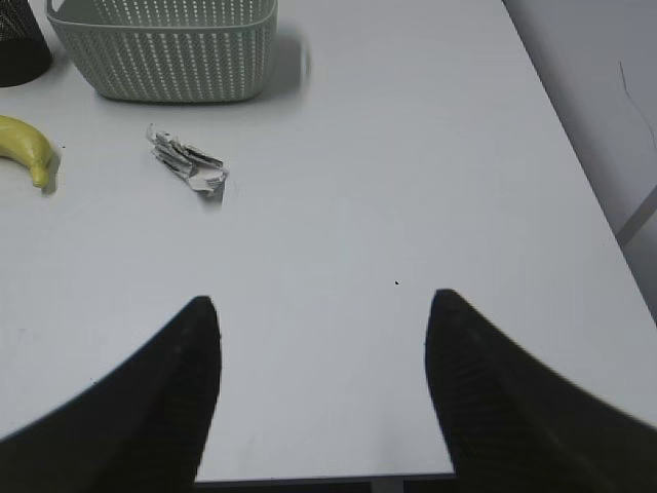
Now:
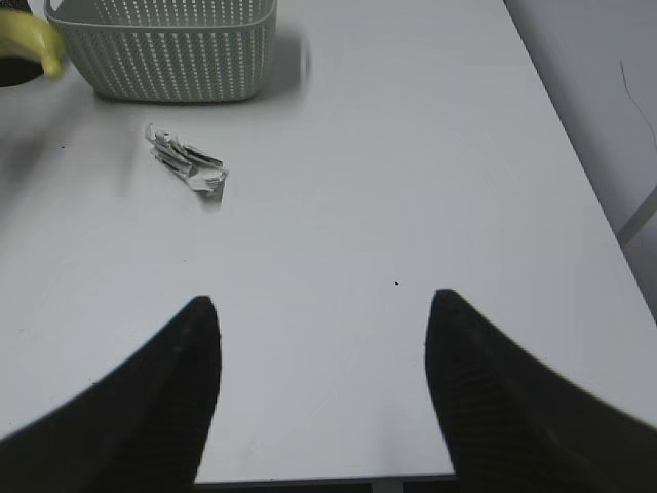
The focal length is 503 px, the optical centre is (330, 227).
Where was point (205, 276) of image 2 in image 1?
[206, 276]
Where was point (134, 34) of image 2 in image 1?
[135, 34]
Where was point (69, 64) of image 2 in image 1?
[70, 64]
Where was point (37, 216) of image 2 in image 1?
[38, 216]
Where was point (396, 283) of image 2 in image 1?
[396, 283]
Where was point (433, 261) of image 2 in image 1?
[433, 261]
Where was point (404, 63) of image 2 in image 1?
[405, 63]
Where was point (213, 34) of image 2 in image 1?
[213, 34]
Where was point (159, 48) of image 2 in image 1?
[160, 49]
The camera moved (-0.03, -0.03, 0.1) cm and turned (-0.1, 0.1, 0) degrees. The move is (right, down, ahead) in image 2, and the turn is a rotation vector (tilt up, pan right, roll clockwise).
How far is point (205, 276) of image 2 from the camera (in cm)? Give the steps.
Same point in image 1: (206, 276)
Lens distortion: small
With the camera's turn undone = (206, 276) rotated by (0.1, -0.1, 0) degrees = (205, 275)
Parallax in y = 275 − 276 = -1 px, too small to triangulate
Depth by eye ≈ 38.0 cm
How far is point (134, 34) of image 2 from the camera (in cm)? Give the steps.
Same point in image 1: (135, 34)
Lens distortion: small
With the camera's turn undone = (135, 34) rotated by (0.1, -0.1, 0) degrees = (134, 33)
Parallax in y = 33 − 34 = -1 px, too small to triangulate
Depth by eye ≈ 43.1 cm
